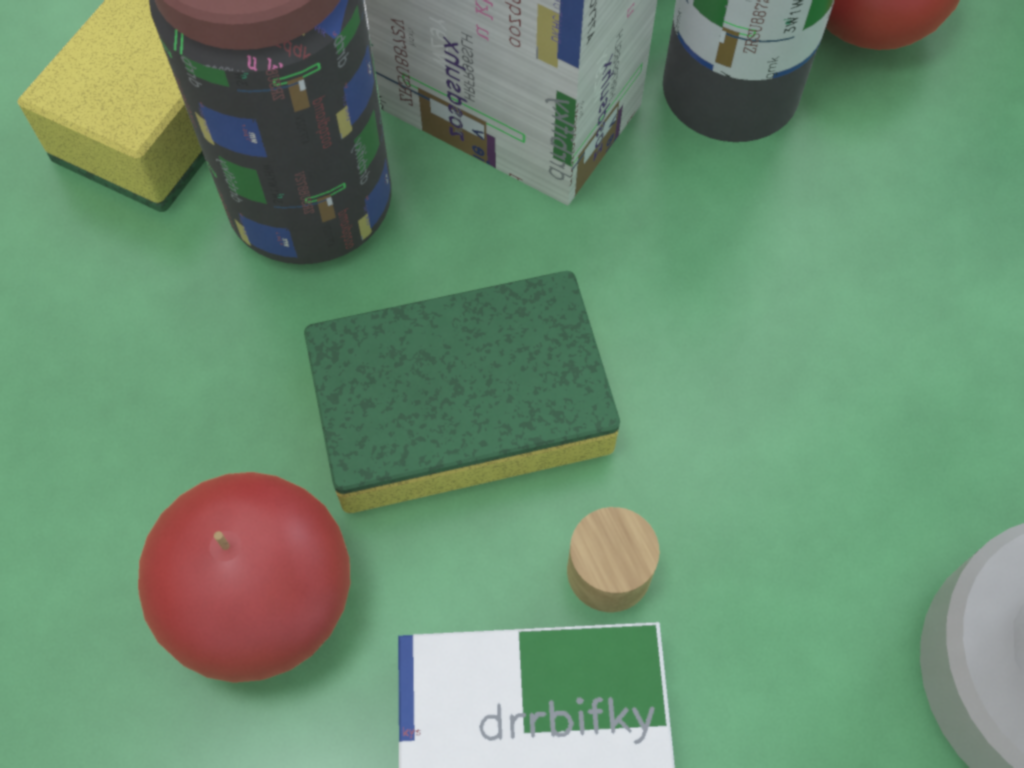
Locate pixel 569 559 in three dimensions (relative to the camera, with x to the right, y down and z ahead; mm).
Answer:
(20, 60, 407)

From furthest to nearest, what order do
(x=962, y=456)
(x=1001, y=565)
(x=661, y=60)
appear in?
(x=661, y=60)
(x=962, y=456)
(x=1001, y=565)

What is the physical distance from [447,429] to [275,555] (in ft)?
0.27

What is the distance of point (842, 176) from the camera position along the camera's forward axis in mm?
498

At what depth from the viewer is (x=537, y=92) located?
439 mm

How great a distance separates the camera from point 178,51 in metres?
0.37

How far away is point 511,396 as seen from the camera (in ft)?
1.39

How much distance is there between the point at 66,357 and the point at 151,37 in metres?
0.13

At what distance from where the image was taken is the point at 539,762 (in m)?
0.37

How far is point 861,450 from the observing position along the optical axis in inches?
17.49

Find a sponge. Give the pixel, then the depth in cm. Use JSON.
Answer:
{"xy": [460, 391], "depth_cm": 42.5}

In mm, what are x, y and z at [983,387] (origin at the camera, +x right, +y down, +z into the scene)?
(181, 1, 456)

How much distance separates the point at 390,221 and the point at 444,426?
0.11m

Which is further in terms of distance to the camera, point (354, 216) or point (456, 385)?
point (354, 216)

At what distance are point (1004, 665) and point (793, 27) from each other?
0.24 meters

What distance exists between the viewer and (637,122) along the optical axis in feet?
1.67

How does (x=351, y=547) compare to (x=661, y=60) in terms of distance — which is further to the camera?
(x=661, y=60)

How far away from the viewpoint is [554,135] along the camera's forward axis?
45.6 centimetres
